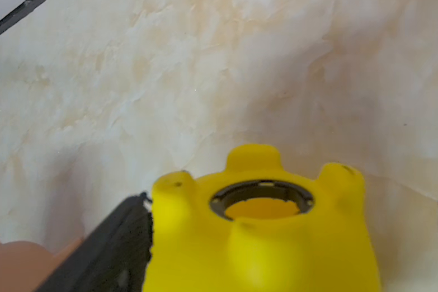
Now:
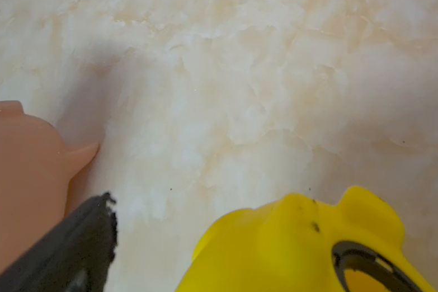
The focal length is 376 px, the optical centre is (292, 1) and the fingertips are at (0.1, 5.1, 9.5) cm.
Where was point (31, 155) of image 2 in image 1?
[17, 271]
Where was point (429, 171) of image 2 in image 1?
[306, 103]
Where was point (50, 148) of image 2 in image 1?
[36, 259]
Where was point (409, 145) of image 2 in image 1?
[289, 93]
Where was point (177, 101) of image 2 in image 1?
[130, 163]
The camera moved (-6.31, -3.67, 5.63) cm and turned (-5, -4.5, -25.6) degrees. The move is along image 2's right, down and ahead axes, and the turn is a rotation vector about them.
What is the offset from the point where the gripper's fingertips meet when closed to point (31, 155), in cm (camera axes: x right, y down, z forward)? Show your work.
Same point in image 1: (17, 271)
Lens distortion: small, but non-square pixels can throw off triangulation
Depth: about 25.2 cm
Right of the camera: about -17.5 cm
Down from the camera: about 9.7 cm
Offset = (right, down, depth) - fingertips = (-17.5, 9.7, 25.2) - (0.1, 5.1, 9.5) = (-17.6, 4.6, 15.7) cm
Between the fingers? no
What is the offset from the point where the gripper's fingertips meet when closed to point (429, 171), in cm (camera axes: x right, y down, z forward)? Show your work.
Same point in image 1: (306, 103)
Lens distortion: small
Corrected for the turn = (306, 103) rotated by (5, 4.5, 25.6) degrees = (297, 72)
Shift in x = 297 - 429 = -132 px
Pixels from centre = 297 - 292 = 5 px
Depth = (focal length * move right - pixels from centre * move ahead) / shift = (376 * (-6.31) - 5 * 5.63) / (-132) = (-2372.56 - 28.15) / (-132) = -2400.71 / (-132) = 18.2 cm
Right of the camera: about 6.6 cm
Down from the camera: about 7.7 cm
Offset = (right, down, depth) - fingertips = (6.6, 7.7, 18.2) - (0.1, 5.1, 9.5) = (6.5, 2.6, 8.7) cm
Between the fingers? no
